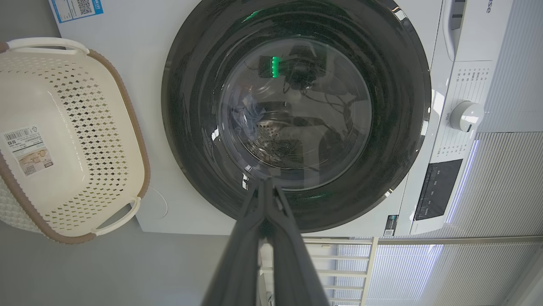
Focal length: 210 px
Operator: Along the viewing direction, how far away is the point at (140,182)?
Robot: 44.7 cm
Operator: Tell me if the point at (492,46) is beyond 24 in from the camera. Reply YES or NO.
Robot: NO
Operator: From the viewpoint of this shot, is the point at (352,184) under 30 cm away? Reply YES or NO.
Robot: NO
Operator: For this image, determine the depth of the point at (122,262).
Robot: 53.6 cm
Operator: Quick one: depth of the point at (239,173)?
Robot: 44.9 cm
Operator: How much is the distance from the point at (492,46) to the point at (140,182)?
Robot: 70.5 cm
